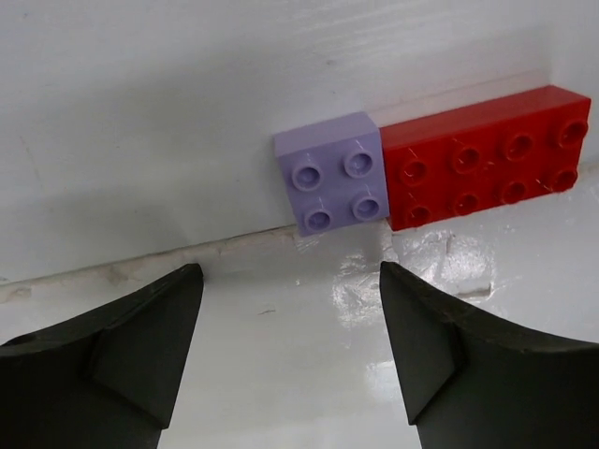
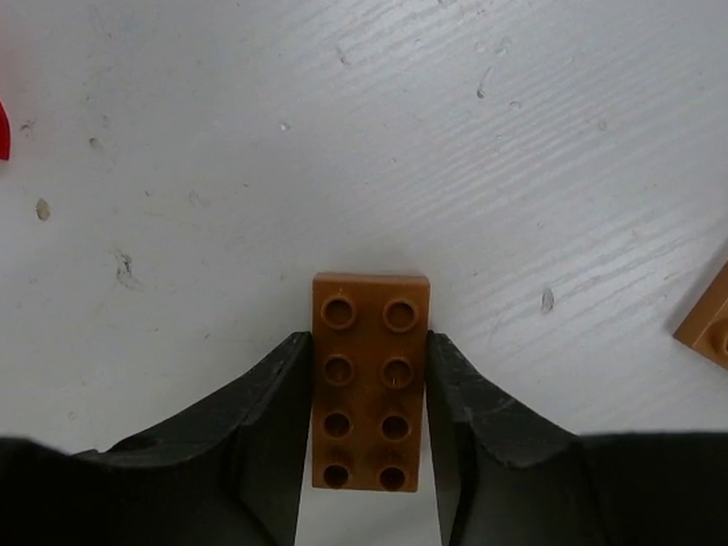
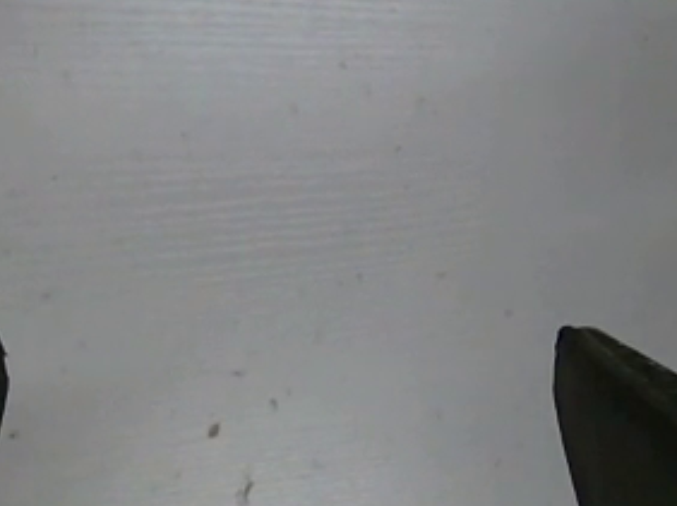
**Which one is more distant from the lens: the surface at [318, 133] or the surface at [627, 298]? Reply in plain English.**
The surface at [627, 298] is more distant.

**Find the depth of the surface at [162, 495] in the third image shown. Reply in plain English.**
It's roughly 34.0 cm from the lens.

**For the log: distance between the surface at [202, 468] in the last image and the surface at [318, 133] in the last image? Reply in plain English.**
roughly 13.1 cm

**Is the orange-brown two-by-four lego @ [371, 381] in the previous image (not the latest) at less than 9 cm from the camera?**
Nope

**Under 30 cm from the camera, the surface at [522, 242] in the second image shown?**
Yep

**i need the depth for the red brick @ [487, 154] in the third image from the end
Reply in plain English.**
Maybe 11.5 cm.

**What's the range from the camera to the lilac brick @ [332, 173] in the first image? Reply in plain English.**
11.5 cm.

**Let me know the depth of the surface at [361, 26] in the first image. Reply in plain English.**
I'd estimate 10.8 cm.

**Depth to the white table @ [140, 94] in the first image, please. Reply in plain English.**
Close to 11.2 cm.

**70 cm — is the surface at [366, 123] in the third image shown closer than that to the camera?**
Yep

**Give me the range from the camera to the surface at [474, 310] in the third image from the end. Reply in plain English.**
Estimated at 9.2 cm.

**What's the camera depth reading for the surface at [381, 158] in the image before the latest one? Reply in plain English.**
Close to 14.0 cm.

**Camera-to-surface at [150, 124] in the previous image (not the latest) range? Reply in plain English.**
Depth: 14.2 cm.

